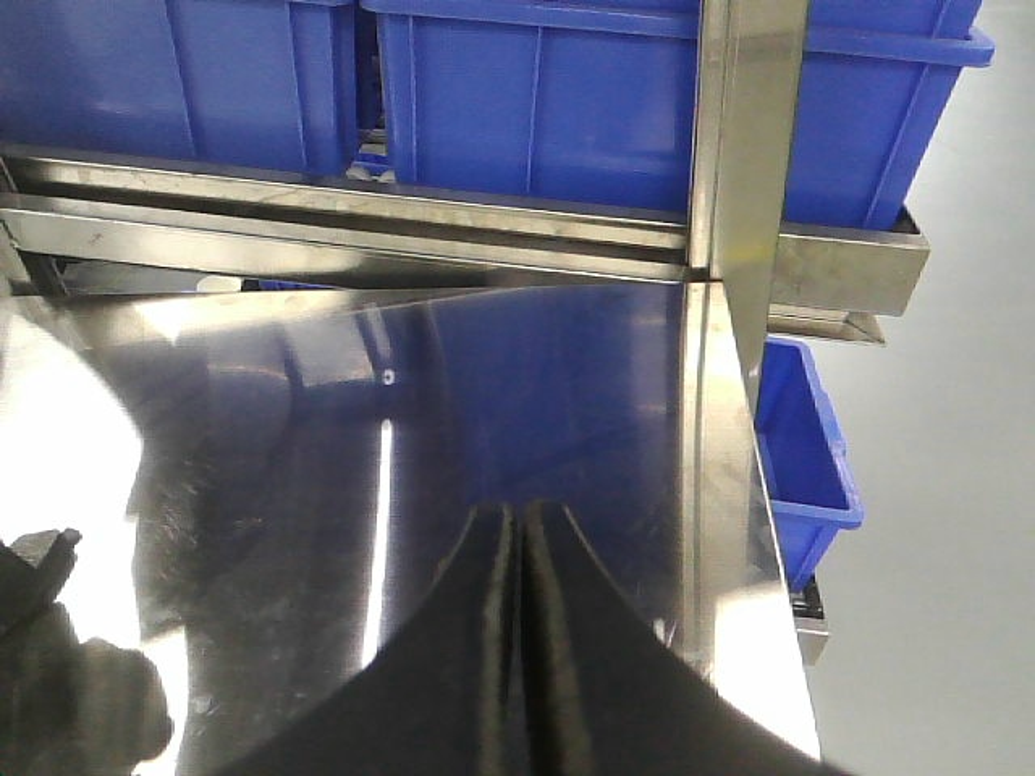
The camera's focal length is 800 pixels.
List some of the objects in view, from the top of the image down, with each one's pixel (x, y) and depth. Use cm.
1. blue plastic bin: [248, 83]; 67.2 cm
2. blue plastic bin: [550, 101]; 64.9 cm
3. blue plastic bin: [814, 495]; 108.1 cm

